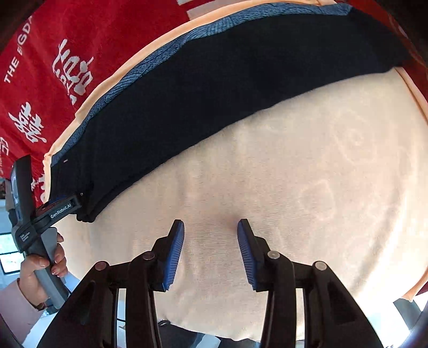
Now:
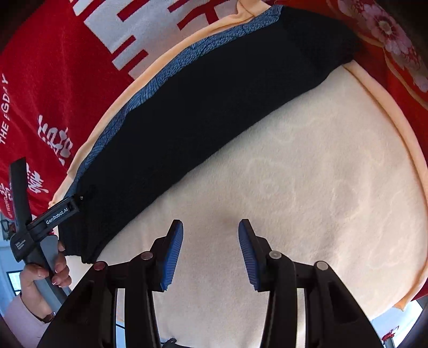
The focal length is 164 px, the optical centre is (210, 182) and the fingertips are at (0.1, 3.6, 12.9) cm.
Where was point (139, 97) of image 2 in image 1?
[206, 29]
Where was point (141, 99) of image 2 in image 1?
[208, 32]
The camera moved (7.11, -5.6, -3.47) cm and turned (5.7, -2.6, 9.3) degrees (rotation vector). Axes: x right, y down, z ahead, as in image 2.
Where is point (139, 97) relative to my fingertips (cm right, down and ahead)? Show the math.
Same point in image 1: (206, 29)
Lens distortion: too large to triangulate
Estimated depth ≈ 18.9 cm
Right of the camera ≈ -9.8 cm
Down from the camera ≈ -11.8 cm
From the fingertips = (right, down, depth) − fingertips = (-9.8, -11.8, 18.9) − (0.1, 3.6, 12.9) = (-9.9, -15.4, 6.0) cm
Would the fingertips close on that exact spot? no
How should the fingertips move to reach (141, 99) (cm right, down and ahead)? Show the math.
Same point in image 1: (208, 32)
Lens distortion: too large to triangulate
Estimated depth ≈ 18.8 cm
Right of the camera ≈ -9.4 cm
Down from the camera ≈ -11.2 cm
From the fingertips = (right, down, depth) − fingertips = (-9.4, -11.2, 18.8) − (0.1, 3.6, 12.9) = (-9.5, -14.8, 5.9) cm
Would the fingertips close on that exact spot? no
